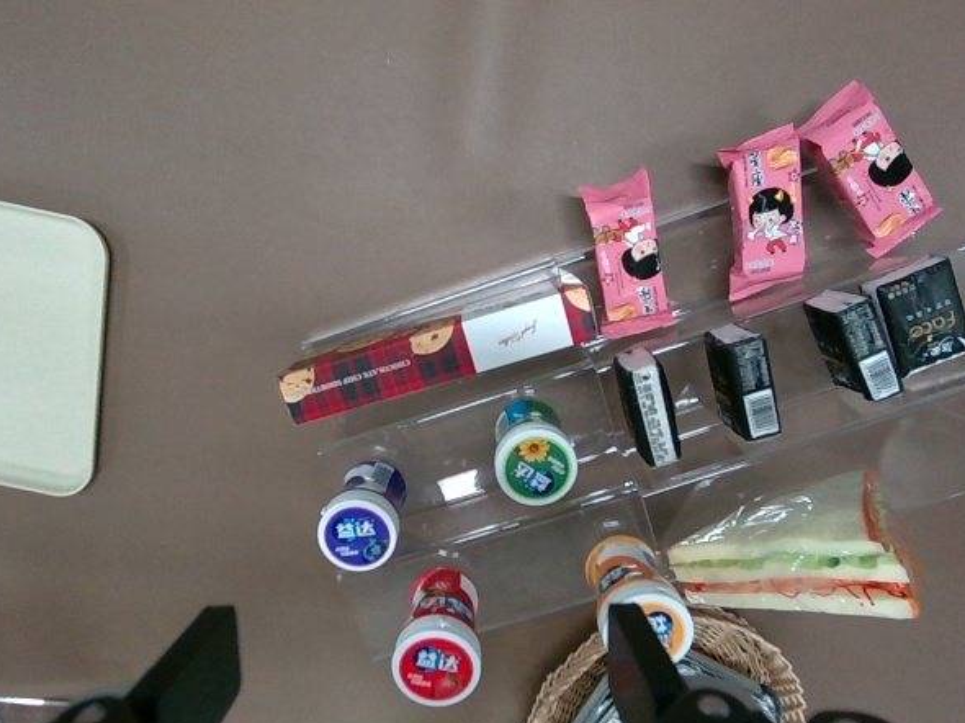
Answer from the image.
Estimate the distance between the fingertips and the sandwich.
About 0.303 meters.
